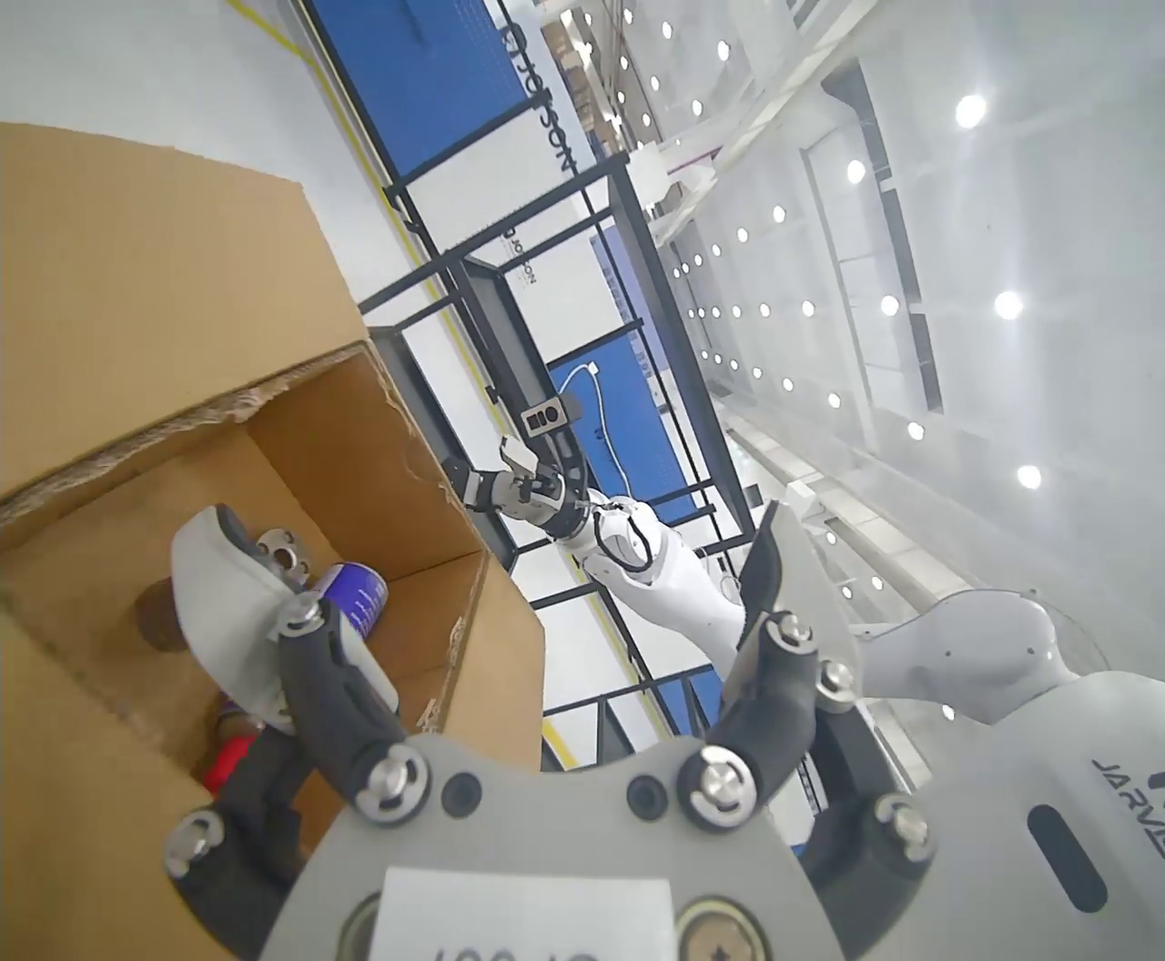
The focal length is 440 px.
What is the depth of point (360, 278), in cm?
208.8
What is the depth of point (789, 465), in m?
5.741
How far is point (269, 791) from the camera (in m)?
0.073
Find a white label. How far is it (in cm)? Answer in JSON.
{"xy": [434, 915], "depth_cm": 4.4}
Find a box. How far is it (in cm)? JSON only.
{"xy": [187, 355], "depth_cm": 19.4}
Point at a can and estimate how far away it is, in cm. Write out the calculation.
Position in the image: (349, 585)
Endpoints: (332, 567), (379, 615)
Apparent span = sqrt((379 - 332)^2 + (615 - 567)^2) = 67 px
Actual span ≈ 6.6 cm
Depth = focal length * actual span / apparent span = 440 * 6.6 / 67 = 43.3 cm
